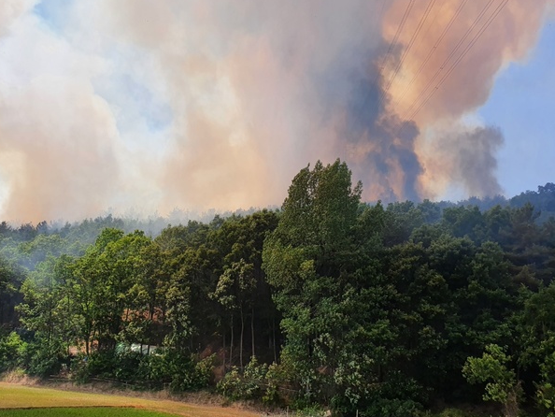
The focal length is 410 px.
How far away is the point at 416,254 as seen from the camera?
3971 centimetres

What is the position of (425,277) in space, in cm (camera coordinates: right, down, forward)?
(1349, 627, 3736)

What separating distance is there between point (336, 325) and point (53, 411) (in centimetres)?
2108

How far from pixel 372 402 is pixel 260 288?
17.4 m

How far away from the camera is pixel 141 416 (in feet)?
95.9

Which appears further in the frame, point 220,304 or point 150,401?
point 220,304

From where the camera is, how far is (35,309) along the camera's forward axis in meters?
52.7

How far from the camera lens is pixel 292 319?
118 feet

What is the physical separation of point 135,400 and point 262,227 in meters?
20.7

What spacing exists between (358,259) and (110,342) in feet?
111

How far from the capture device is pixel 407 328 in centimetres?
3615

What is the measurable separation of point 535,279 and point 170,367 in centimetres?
3769

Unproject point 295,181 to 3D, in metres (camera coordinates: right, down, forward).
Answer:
(1.75, -2.52, 38.92)

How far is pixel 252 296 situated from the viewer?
149 feet

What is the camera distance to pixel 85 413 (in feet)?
92.6

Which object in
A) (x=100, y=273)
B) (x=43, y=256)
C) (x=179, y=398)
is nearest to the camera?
(x=179, y=398)

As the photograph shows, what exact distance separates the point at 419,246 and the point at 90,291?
38.8m

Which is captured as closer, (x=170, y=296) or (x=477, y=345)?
(x=477, y=345)

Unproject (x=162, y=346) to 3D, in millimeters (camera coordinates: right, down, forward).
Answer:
(-13195, 15784, 47531)

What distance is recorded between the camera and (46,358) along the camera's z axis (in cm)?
4971

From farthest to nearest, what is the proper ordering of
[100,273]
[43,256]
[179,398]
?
[43,256], [100,273], [179,398]

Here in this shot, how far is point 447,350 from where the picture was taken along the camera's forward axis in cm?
3580
